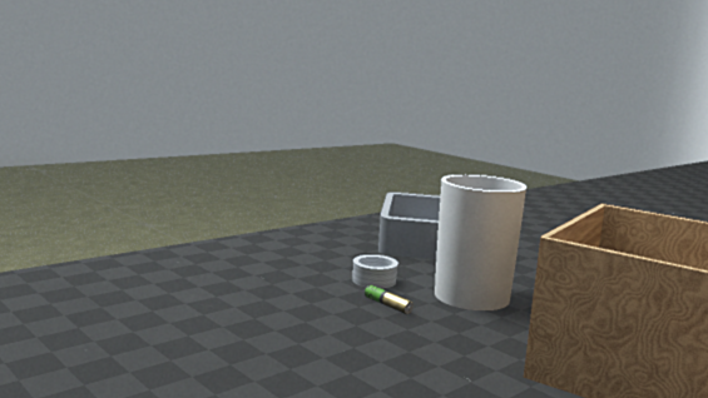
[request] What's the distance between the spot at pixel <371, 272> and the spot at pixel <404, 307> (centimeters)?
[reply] 6.2 cm
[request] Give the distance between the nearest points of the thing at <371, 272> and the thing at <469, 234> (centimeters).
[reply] 3.4 cm
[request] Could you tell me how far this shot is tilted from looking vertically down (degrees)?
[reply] 78 deg
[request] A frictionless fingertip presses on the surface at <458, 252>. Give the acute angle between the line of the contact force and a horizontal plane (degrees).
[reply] 2 deg
